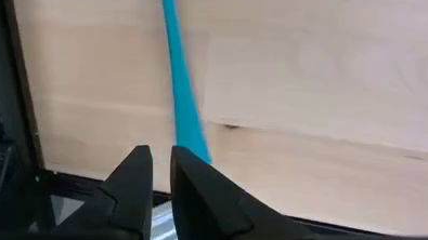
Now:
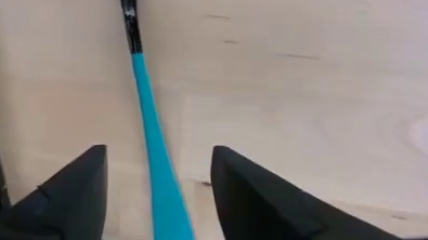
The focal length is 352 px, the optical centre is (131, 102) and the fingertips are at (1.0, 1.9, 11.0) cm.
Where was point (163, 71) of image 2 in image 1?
[191, 12]
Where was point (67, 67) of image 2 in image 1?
[100, 13]
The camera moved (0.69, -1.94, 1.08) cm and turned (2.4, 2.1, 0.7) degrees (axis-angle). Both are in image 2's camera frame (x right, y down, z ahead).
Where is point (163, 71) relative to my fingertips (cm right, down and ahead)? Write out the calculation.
Match in image 1: (191, 12)
Lens distortion: small
Corrected for the turn = (191, 12) rotated by (-2.4, -2.1, -0.7) degrees = (176, 27)
Shift in y = 27 - 71 = -44 px
Pixels from centre = 27 - 102 = -75 px
Depth = (focal length × move down - pixels from centre × move ahead) / shift = (352 × (-1.94) - (-75) × 1.08) / (-44) = (-682.88 - (-81)) / (-44) = -601.88 / (-44) = 13.7 cm
Right of the camera = (x - centre x) × depth / focal length = (163 - 131) × 13.7 / 352 = 1.2 cm
Down from the camera = (y - centre y) × depth / focal length = (71 - 102) × 13.7 / 352 = -1.2 cm
Offset = (right, down, depth) - fingertips = (1.2, -1.2, 13.7) - (1.0, 1.9, 11.0) = (0.2, -3.1, 2.7) cm
Between the fingers? no
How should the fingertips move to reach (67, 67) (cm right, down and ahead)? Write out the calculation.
Match in image 1: (100, 13)
Lens distortion: small
Corrected for the turn = (100, 13) rotated by (-2.4, -2.1, -0.7) degrees = (86, 29)
Shift in y = 29 - 67 = -38 px
Pixels from centre = 29 - 102 = -73 px
Depth = (focal length × move down - pixels from centre × move ahead) / shift = (352 × (-1.94) - (-73) × 1.08) / (-38) = (-682.88 - (-78.84)) / (-38) = -604.04 / (-38) = 15.9 cm
Right of the camera = (x - centre x) × depth / focal length = (67 - 131) × 15.9 / 352 = -2.9 cm
Down from the camera = (y - centre y) × depth / focal length = (67 - 102) × 15.9 / 352 = -1.6 cm
Offset = (right, down, depth) - fingertips = (-2.9, -1.6, 15.9) - (1.0, 1.9, 11.0) = (-3.9, -3.5, 4.9) cm
Between the fingers? no
